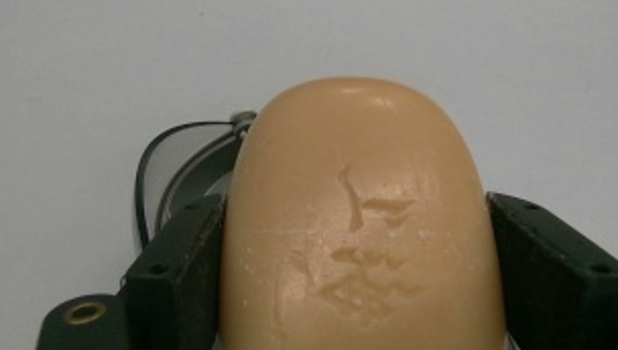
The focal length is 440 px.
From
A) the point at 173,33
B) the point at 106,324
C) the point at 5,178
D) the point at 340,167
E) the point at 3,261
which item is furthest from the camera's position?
the point at 173,33

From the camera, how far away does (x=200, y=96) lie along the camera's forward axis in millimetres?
218

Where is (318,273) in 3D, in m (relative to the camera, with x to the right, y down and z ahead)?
(0.002, 0.017, 0.077)

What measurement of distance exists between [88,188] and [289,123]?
5.11 inches

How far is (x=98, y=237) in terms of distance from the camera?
17.3cm

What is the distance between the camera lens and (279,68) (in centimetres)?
23.2

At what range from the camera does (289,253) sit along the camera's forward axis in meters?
0.079

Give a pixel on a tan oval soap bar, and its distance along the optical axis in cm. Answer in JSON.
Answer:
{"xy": [356, 261], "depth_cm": 7.7}

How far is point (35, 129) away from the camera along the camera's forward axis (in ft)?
0.663

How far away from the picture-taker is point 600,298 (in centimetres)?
6.4

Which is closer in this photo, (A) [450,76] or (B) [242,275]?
(B) [242,275]

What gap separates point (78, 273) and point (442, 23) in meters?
0.225

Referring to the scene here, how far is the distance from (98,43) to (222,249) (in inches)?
7.70

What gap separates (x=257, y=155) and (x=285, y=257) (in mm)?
23

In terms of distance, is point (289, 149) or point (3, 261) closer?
point (289, 149)

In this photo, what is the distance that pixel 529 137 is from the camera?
0.696 ft

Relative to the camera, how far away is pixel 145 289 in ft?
0.215

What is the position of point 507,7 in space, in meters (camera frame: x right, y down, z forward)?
(0.118, -0.100, 0.268)
